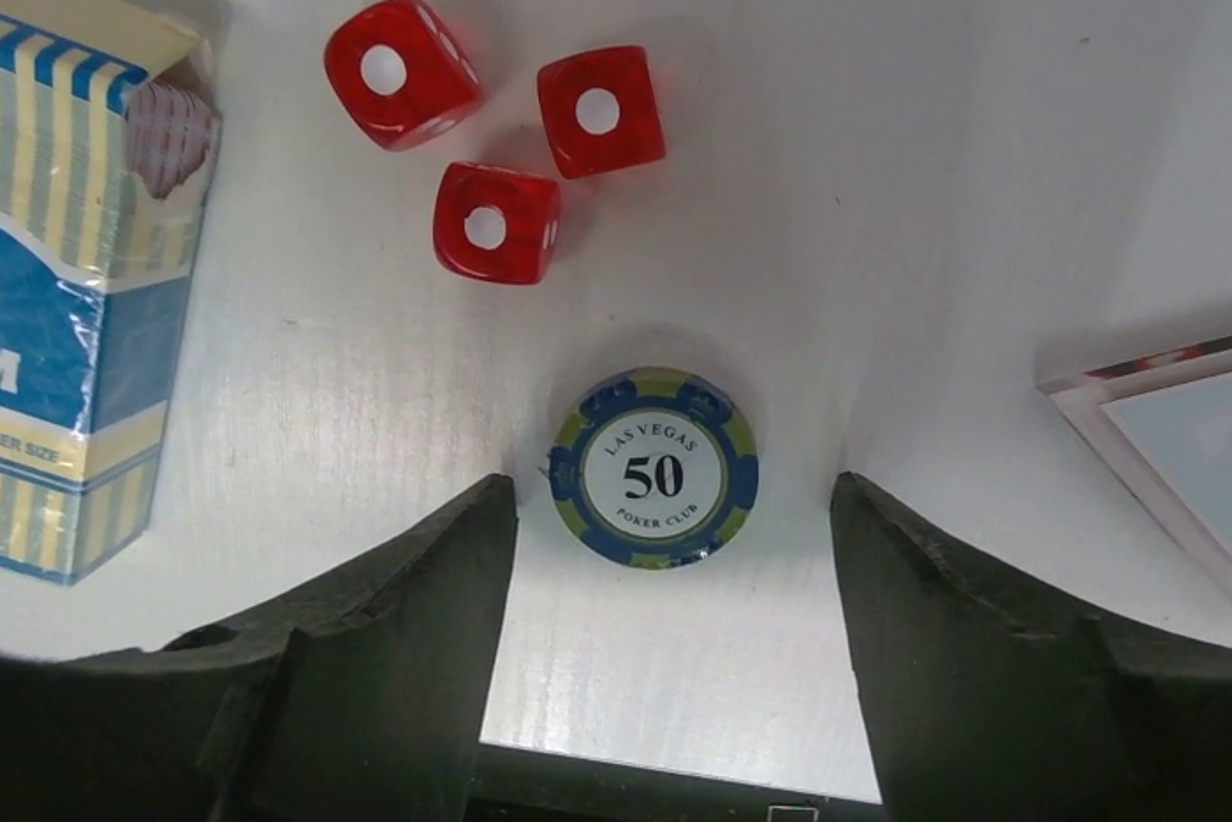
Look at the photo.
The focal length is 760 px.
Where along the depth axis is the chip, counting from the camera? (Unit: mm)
147
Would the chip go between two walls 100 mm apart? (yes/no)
yes
